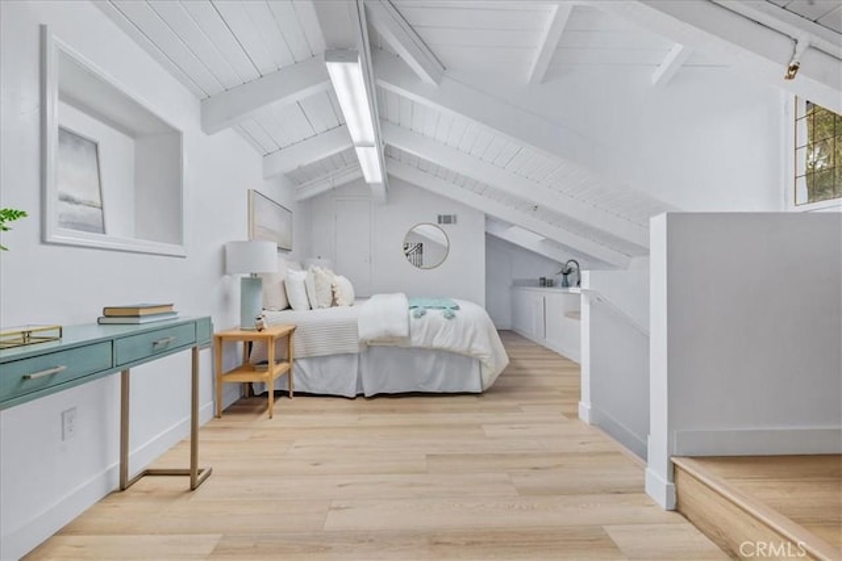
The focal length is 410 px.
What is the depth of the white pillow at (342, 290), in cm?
425.4
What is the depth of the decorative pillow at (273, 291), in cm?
367.2
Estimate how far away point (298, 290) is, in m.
3.805
